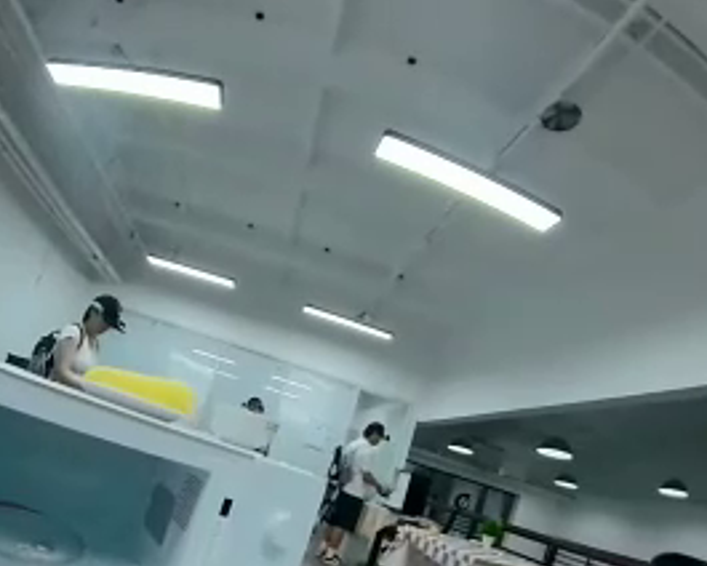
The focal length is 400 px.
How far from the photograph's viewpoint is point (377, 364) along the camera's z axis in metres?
5.216

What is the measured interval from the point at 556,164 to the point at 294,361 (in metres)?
3.474

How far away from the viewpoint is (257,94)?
3.064 m

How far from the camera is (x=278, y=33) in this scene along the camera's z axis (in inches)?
102.94

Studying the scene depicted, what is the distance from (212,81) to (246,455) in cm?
239.6

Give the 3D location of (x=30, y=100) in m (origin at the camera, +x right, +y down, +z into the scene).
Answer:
(-2.531, -1.691, 2.671)

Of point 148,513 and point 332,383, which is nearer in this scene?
point 148,513

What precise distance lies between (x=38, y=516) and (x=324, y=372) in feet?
15.113

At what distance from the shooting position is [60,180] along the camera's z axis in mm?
3375

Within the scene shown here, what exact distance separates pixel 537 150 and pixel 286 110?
189.1 centimetres

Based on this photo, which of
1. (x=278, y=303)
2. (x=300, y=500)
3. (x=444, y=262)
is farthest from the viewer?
(x=278, y=303)

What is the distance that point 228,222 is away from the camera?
180.48 inches

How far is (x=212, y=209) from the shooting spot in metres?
4.407

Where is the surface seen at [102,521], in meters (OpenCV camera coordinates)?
(-0.383, 0.361, 0.467)

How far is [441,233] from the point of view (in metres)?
4.037

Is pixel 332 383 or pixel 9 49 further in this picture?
pixel 332 383

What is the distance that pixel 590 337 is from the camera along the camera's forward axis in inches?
142.51

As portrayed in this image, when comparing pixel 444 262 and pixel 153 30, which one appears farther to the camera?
pixel 444 262

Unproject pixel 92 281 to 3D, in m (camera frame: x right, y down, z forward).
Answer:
(-3.425, -0.157, 4.692)

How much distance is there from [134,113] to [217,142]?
0.798m

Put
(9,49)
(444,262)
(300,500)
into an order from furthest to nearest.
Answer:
(444,262), (9,49), (300,500)

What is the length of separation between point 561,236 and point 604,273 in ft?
1.844

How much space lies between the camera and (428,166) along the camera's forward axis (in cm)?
251.6
